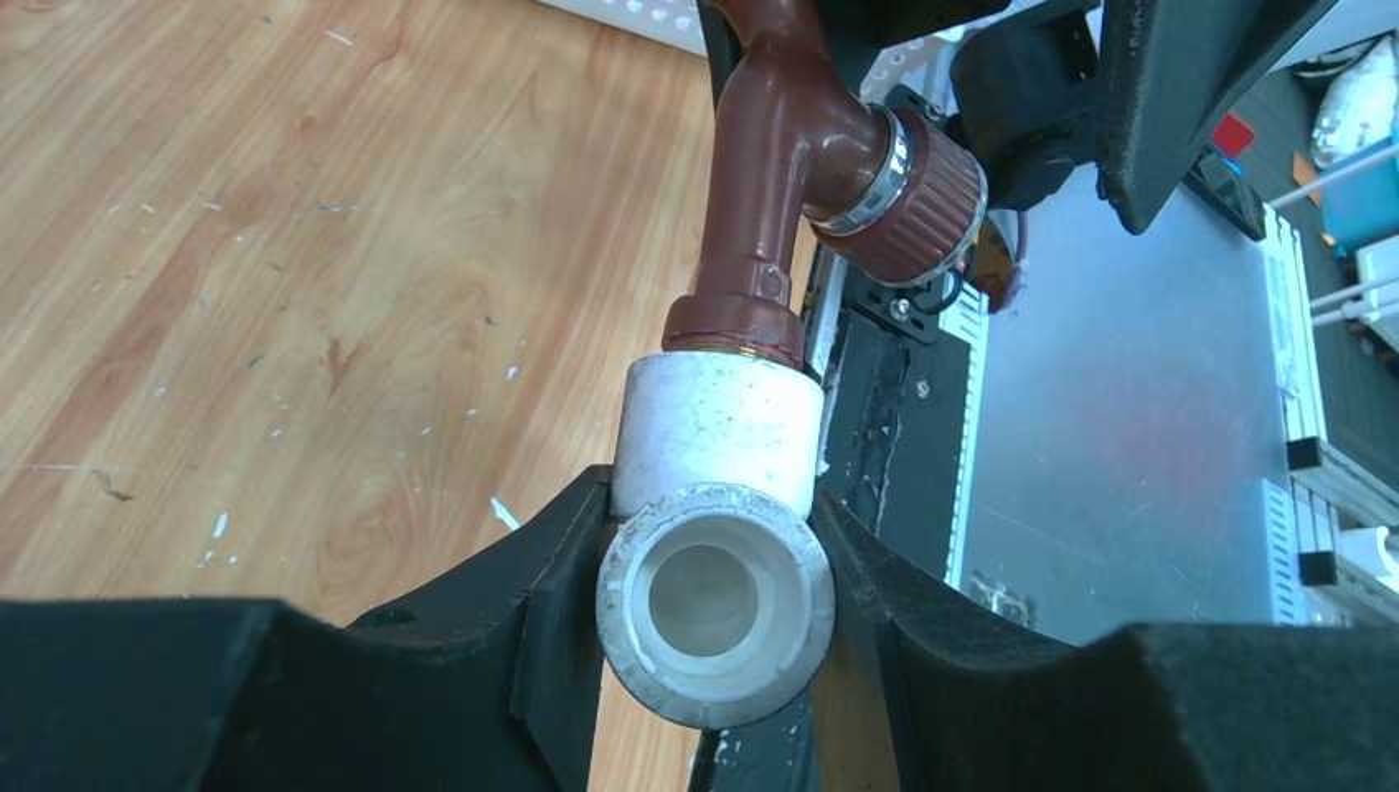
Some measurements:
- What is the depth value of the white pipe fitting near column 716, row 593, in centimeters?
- It's 10.3 cm away.
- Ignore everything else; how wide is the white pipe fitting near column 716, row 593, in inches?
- Approximately 1.1 in.
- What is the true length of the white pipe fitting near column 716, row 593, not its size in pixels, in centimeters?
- Estimated 5.7 cm.
